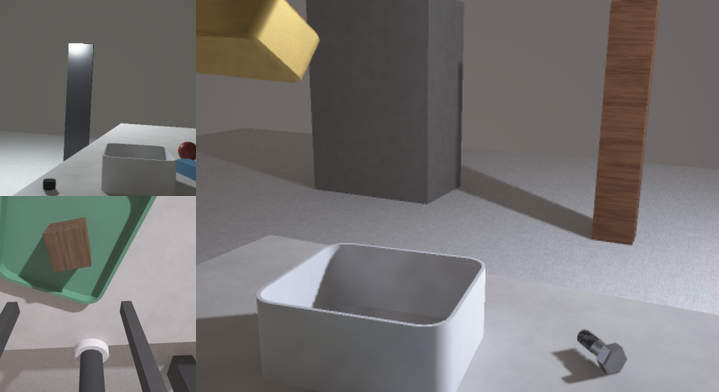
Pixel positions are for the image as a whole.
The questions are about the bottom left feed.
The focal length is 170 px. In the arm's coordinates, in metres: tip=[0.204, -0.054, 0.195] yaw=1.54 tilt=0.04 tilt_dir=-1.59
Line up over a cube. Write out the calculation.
Cube: pixel (68, 244)
Going straight down, the gripper lands at: (76, 256)
Error right in the image ≈ -0.011 m
Error up in the image ≈ 0.017 m
Image right, in the arm's axes = (cos(yaw), sin(yaw)) = (cos(1.54), sin(1.54)) = (0.031, 1.000)
Image up, in the arm's axes = (-sin(yaw), cos(yaw)) = (-1.000, 0.031)
Move = error right × image right + error up × image up = -0.011 × (0.031, 1.000) + 0.017 × (-1.000, 0.031) = (-0.017, -0.010) m
Target = tip + move = (0.204, -0.054) + (-0.017, -0.010) = (0.187, -0.064) m
Distance to move = √((-0.017)² + (-0.010)²) = 0.01972 m
Lined up before the move (within 0.02 m)? 0.01972 < 0.02, so yes
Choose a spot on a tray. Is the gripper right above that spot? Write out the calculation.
Tray: pixel (30, 249)
Going straight down, the gripper lands at: (76, 256)
Error right in the image ≈ -0.084 m
Error up in the image ≈ -0.013 m (measured parallel to the ground, though from here the point appears above the landing spot)
Image right, in the arm's axes = (cos(yaw), sin(yaw)) = (cos(1.54), sin(1.54)) = (0.031, 1.000)
Image up, in the arm's axes = (-sin(yaw), cos(yaw)) = (-1.000, 0.031)
Move = error right × image right + error up × image up = -0.084 × (0.031, 1.000) + (-0.013) × (-1.000, 0.031) = (0.010, -0.084) m
Target = tip + move = (0.204, -0.054) + (0.010, -0.084) = (0.214, -0.138) m
Distance to move = √(0.010² + (-0.084)²) = 0.085 m
Lined up (within 0.02 m)? 0.085 ≥ 0.02, so no
